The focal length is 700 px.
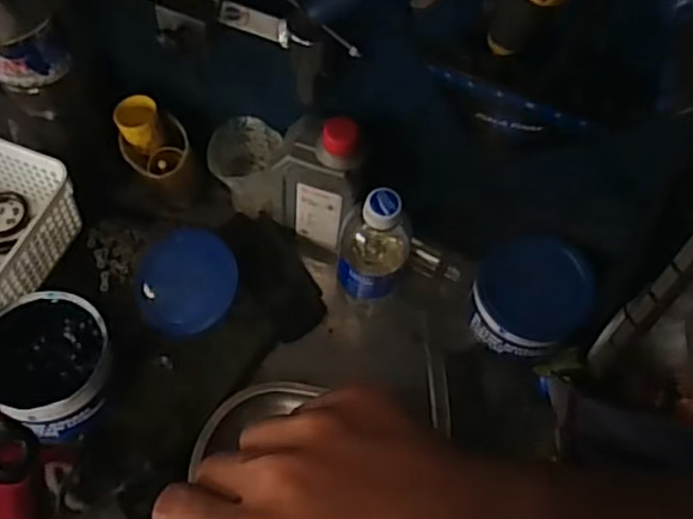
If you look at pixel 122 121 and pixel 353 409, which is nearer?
pixel 353 409

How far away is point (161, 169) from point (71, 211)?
0.303ft

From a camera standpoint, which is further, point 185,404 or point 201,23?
point 185,404

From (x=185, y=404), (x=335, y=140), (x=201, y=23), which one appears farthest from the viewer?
(x=185, y=404)

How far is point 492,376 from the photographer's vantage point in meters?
0.660

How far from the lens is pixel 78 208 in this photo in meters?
0.691

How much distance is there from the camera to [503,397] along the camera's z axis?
65.0 centimetres

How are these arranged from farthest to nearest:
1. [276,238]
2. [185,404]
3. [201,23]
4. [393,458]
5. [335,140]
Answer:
[276,238] > [185,404] > [335,140] > [201,23] > [393,458]

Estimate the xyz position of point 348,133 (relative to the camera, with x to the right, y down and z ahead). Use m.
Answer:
(0.001, -0.104, 0.579)

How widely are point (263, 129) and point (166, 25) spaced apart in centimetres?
17.5

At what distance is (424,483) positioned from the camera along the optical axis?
0.243 metres

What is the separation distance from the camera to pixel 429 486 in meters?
0.243

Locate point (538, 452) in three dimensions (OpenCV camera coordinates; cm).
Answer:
(17.3, 17.4, 63.2)

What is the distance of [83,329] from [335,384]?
0.765 feet

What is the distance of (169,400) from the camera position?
0.637m

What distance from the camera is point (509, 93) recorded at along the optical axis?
1.485ft

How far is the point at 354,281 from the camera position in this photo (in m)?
0.642

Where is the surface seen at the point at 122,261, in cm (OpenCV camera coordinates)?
(-22.2, 0.2, 69.5)

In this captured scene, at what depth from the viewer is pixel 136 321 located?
2.201ft

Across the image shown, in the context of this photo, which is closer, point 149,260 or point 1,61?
point 1,61

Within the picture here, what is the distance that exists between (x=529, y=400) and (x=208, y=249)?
0.337 metres

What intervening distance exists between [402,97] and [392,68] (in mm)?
32

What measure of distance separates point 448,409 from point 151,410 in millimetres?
265
